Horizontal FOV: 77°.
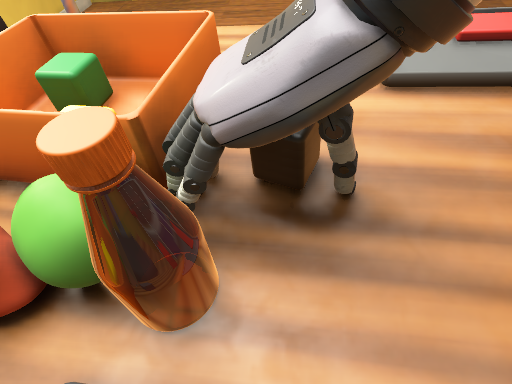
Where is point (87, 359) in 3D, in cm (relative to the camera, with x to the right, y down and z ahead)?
(-9.7, 9.7, 18.5)

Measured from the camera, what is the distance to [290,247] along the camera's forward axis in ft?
0.730

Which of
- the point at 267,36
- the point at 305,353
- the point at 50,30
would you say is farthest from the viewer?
the point at 50,30

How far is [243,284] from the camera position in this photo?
207 millimetres

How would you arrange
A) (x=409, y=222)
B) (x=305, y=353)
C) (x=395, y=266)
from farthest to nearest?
(x=409, y=222) > (x=395, y=266) > (x=305, y=353)

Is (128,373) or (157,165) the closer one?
(128,373)

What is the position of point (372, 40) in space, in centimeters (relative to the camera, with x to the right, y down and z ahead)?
(4.5, -5.9, 12.4)

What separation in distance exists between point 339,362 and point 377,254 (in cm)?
7.4

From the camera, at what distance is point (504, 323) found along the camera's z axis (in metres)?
0.178

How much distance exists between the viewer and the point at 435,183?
9.77 inches

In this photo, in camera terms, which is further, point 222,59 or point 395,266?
point 395,266

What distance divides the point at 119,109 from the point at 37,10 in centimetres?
290.9

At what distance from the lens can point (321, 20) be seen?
0.417 feet

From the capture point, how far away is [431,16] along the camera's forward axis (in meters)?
0.113

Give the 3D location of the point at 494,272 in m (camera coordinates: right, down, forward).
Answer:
(0.147, 0.049, 0.198)

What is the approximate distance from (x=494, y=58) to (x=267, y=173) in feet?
0.986

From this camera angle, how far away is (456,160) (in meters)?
0.262

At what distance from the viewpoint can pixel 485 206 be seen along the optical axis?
0.755ft

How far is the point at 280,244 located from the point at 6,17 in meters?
2.923

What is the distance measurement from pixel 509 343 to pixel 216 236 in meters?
0.182

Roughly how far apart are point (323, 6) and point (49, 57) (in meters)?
0.385

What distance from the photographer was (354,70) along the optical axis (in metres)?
0.130
